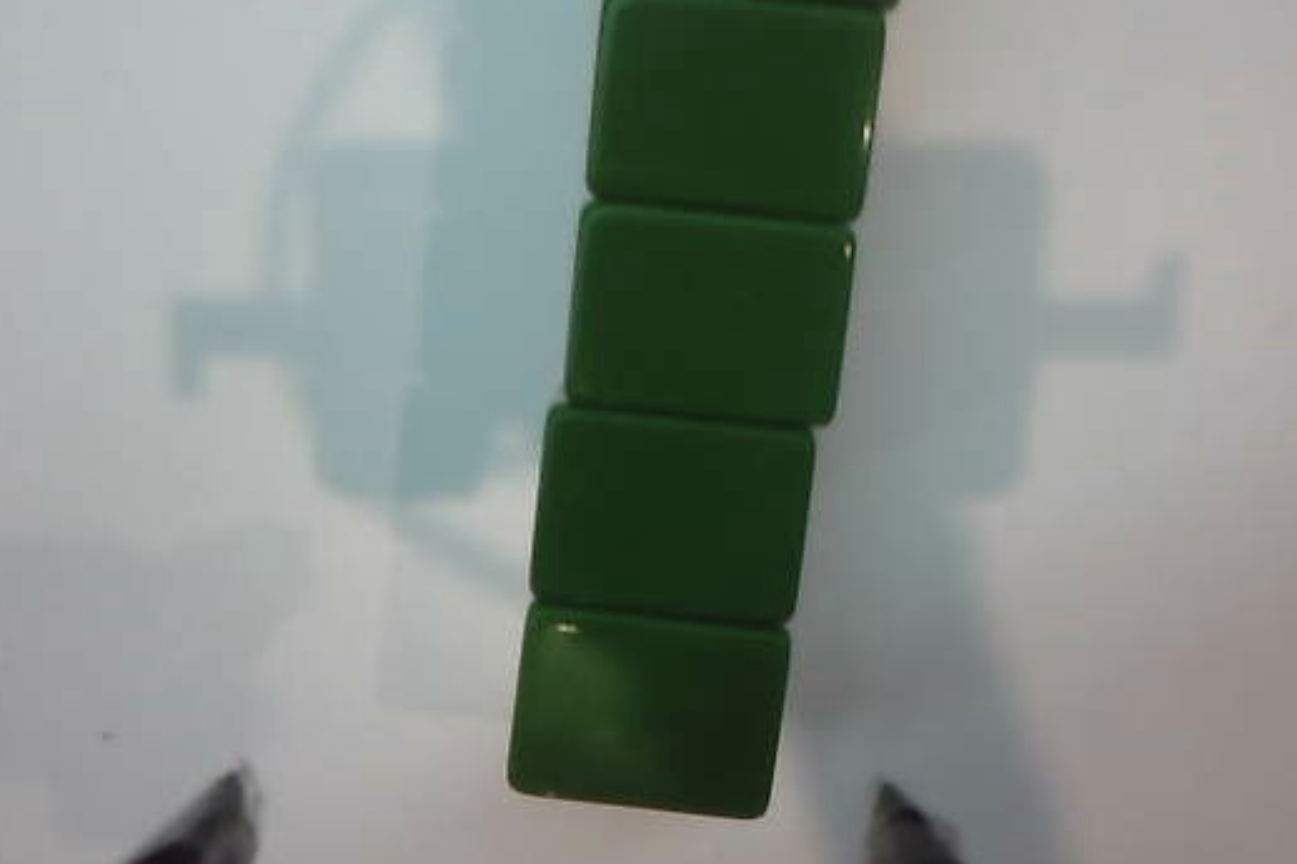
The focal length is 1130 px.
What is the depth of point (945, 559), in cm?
22.9
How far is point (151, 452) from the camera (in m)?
0.225
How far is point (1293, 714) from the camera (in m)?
0.234
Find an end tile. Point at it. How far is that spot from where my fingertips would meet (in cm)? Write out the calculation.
Where the fingertips would meet: at (553, 829), depth ≈ 9.5 cm
End tile: at (649, 709), depth ≈ 18.6 cm
Ahead = object depth - fingertip depth = 18.6 - 9.5 = 9.1 cm
Right of the fingertips ≈ 0.7 cm
Down from the fingertips ≈ 1.7 cm
Total distance = √(ahead² + right² + down²) = √(9.1² + 0.7² + 1.7²) = 9.3 cm
